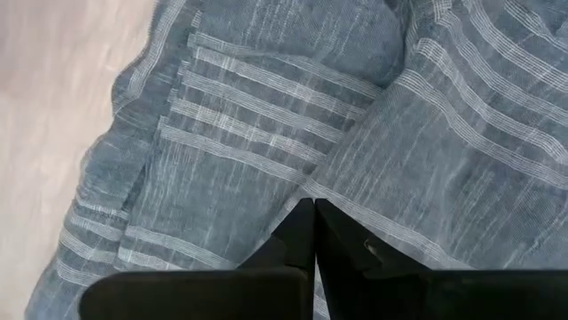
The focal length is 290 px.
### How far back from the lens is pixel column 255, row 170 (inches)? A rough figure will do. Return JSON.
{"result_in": 7}

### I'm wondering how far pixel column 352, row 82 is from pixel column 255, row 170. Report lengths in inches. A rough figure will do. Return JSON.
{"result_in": 3}

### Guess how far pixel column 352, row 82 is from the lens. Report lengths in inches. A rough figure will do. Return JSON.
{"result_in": 7}

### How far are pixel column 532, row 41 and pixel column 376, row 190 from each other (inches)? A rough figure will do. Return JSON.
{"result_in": 5}

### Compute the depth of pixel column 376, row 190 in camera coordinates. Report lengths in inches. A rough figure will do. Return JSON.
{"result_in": 7}

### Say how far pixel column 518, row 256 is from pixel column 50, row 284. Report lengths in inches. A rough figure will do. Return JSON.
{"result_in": 12}

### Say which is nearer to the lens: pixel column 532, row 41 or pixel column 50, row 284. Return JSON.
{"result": "pixel column 532, row 41"}

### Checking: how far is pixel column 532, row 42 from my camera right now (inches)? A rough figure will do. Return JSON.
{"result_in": 6}

